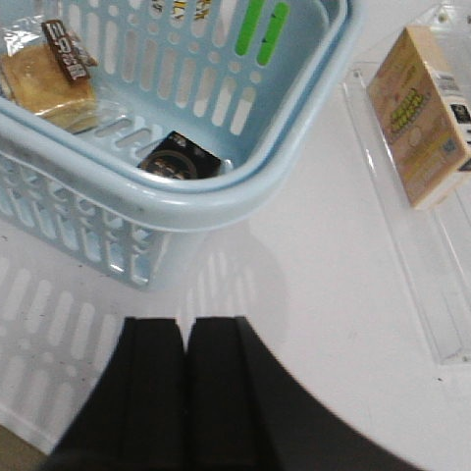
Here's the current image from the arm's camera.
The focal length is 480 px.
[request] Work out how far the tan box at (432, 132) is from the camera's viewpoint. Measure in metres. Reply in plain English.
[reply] The range from the camera to the tan box at (432, 132) is 0.413 m.
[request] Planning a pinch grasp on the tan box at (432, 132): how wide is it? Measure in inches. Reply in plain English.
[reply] To grasp the tan box at (432, 132), the gripper must open about 3.1 in.
